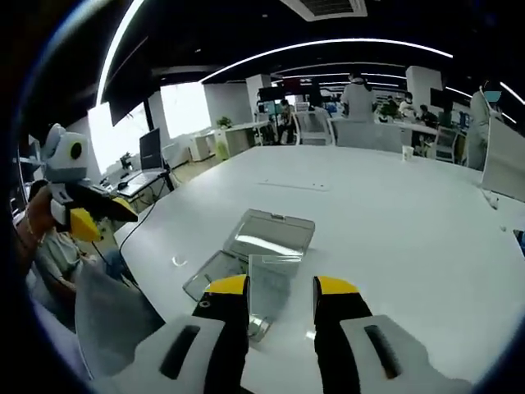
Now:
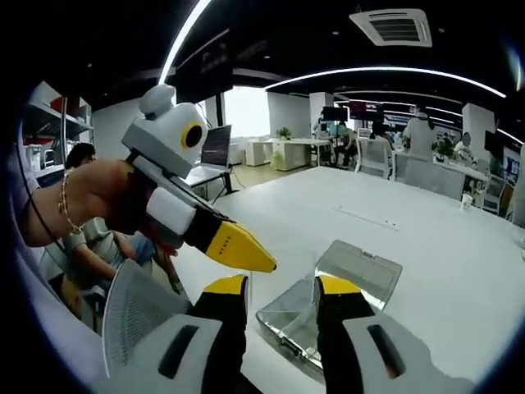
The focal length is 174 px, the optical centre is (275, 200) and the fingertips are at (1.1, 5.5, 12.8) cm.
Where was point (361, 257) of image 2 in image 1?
[273, 220]
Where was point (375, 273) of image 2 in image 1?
[289, 233]
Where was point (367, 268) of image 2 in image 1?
[280, 230]
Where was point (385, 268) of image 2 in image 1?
[298, 227]
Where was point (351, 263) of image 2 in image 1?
[263, 228]
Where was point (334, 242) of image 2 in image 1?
[246, 212]
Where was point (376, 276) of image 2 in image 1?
[290, 236]
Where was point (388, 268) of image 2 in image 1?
[301, 226]
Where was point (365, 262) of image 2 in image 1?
[277, 224]
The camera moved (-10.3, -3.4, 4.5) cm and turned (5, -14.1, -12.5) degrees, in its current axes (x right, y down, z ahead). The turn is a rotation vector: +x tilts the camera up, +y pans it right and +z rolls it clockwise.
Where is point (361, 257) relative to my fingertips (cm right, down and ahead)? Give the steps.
Match in image 1: (273, 220)
Lens distortion: too large to triangulate
Depth ≈ 30.6 cm
Right of the camera ≈ 17.3 cm
Down from the camera ≈ 11.6 cm
Offset = (right, down, depth) - fingertips = (17.3, 11.6, 30.6) - (1.1, 5.5, 12.8) = (16.2, 6.1, 17.8) cm
Would closing now pinch that exact spot? no
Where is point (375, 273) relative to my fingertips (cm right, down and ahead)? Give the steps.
Match in image 1: (289, 233)
Lens distortion: too large to triangulate
Depth ≈ 26.5 cm
Right of the camera ≈ 18.7 cm
Down from the camera ≈ 13.8 cm
Offset = (right, down, depth) - fingertips = (18.7, 13.8, 26.5) - (1.1, 5.5, 12.8) = (17.6, 8.3, 13.7) cm
Would closing now pinch that exact spot? no
